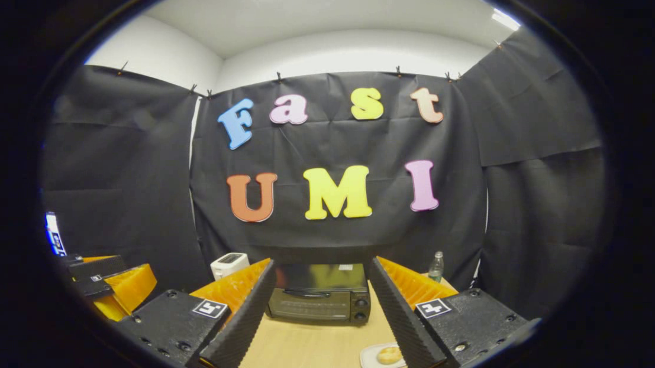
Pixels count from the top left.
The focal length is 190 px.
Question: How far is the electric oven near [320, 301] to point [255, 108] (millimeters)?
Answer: The distance is about 1242 millimeters.

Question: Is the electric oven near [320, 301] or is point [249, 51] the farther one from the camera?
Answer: It would be point [249, 51].

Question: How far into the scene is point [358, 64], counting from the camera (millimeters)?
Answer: 1179 millimeters or so.

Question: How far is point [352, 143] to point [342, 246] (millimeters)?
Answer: Just about 642 millimeters.

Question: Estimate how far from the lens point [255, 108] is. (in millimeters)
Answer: Its depth is about 1100 millimeters.

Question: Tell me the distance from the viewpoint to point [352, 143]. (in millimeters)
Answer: 1052 millimeters.

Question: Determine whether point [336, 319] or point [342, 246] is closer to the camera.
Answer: point [336, 319]

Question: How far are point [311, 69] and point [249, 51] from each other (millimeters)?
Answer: 795 millimeters or so.

